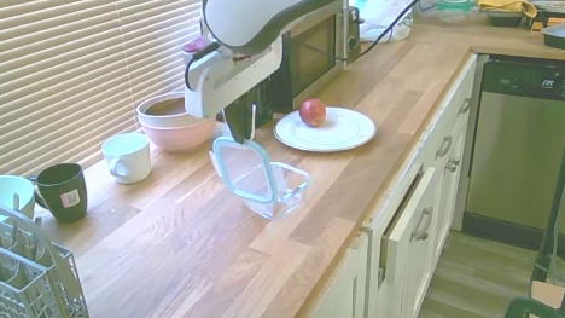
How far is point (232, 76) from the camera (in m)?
0.69
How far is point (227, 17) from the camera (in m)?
0.51
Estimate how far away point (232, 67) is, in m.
0.68
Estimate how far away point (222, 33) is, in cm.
52.0
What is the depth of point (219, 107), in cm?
68.6
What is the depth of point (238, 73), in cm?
69.7
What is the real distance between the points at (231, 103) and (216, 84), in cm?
6.9
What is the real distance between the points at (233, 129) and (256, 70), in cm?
10.9
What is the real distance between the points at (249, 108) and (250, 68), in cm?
7.4
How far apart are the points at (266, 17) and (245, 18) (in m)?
0.02
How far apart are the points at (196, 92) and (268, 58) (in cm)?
15.6
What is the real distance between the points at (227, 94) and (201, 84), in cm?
6.3
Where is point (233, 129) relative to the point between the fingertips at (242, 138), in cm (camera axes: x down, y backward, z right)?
-1.4, 1.7, -1.3
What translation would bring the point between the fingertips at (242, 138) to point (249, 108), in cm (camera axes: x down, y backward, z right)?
-4.8, 3.3, 1.3
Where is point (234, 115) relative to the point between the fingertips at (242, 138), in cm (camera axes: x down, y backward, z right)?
-3.6, 4.8, -0.9
